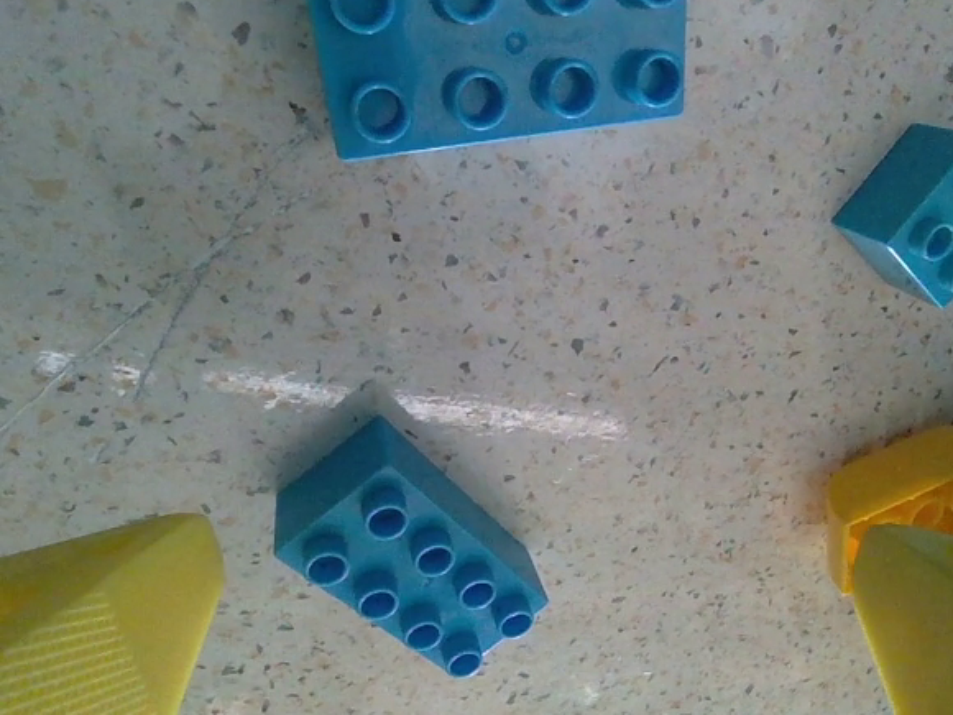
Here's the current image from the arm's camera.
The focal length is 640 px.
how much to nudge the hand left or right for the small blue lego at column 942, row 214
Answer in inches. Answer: right by 3.7
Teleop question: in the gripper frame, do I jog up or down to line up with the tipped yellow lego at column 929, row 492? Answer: down
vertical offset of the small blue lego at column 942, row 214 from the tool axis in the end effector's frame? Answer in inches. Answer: up by 1.1
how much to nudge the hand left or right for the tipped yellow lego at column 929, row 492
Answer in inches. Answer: right by 4.7
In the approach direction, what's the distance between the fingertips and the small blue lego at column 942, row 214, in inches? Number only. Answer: 3.1
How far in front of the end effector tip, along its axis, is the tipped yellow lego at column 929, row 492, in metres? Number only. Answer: 0.081
